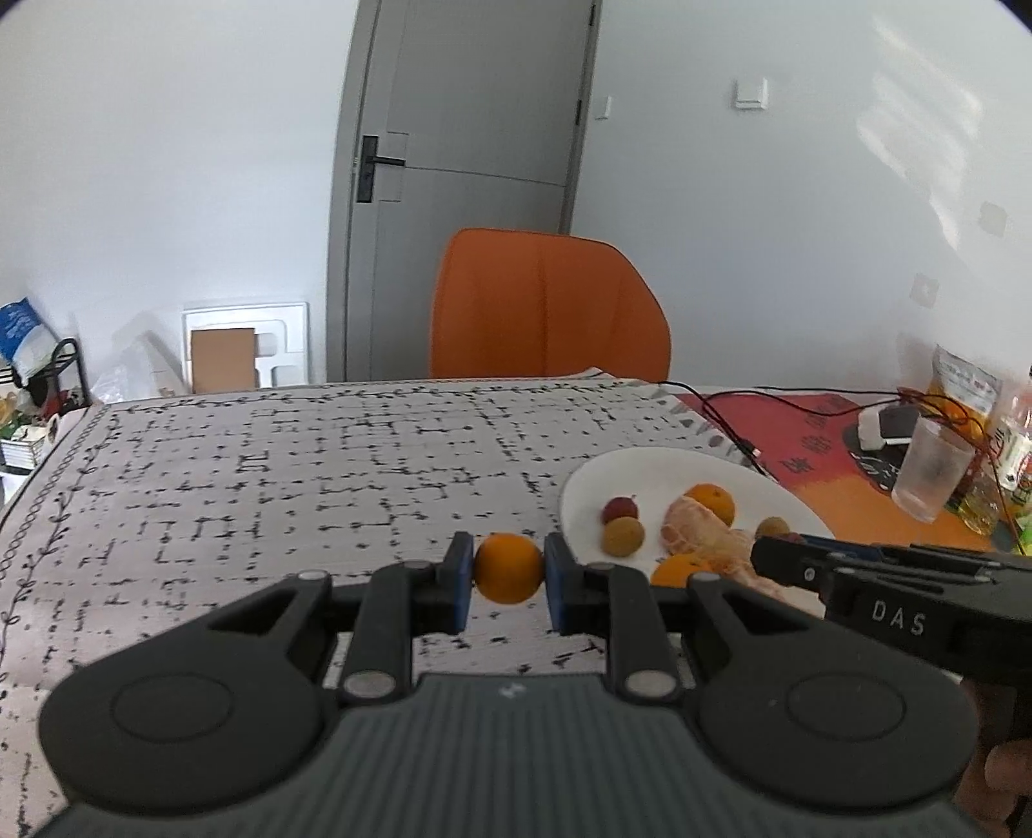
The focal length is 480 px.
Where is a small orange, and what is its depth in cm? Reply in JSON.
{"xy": [507, 563], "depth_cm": 12.9}
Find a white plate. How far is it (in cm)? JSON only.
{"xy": [650, 476], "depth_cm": 35.7}
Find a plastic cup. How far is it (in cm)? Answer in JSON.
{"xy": [922, 463], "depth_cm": 39.1}
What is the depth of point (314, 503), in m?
0.308
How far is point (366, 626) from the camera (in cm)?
7.4
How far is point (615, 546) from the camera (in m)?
0.294
